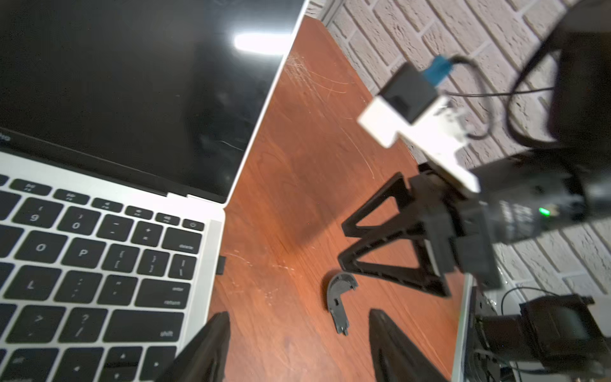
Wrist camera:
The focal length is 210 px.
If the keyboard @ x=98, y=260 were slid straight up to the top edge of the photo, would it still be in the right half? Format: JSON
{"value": "no"}
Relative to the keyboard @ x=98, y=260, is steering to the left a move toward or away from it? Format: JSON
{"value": "toward"}
